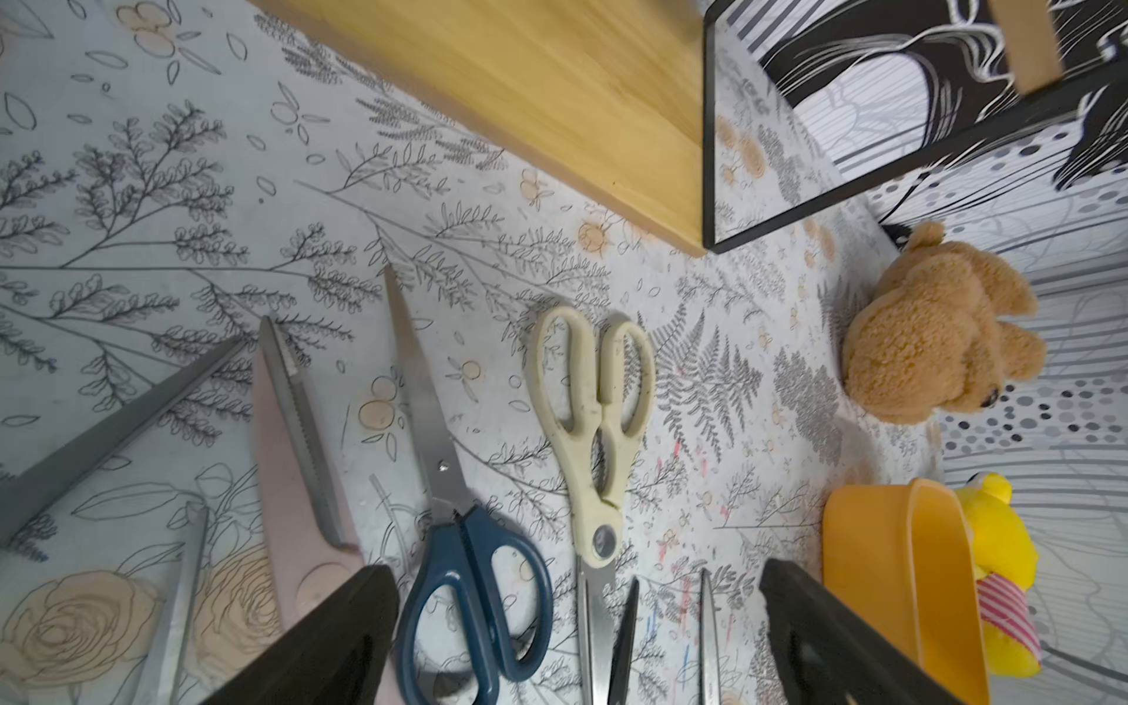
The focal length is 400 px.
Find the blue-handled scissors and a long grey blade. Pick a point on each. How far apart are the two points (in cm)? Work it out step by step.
Blue-handled scissors: at (464, 537), depth ≈ 16.0 cm
Long grey blade: at (284, 371), depth ≈ 13.5 cm
Offset across the image ≈ 8.4 cm
Depth offset = 16.0 - 13.5 = 2.5 cm
Straight-line distance = √(offset across the image² + depth offset²) = √(8.4² + 2.5²) = 8.8 cm
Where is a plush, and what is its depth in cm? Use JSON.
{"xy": [930, 348], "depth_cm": 34.1}
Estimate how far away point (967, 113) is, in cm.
42.2
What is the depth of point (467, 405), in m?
0.177
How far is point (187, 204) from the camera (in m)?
0.131
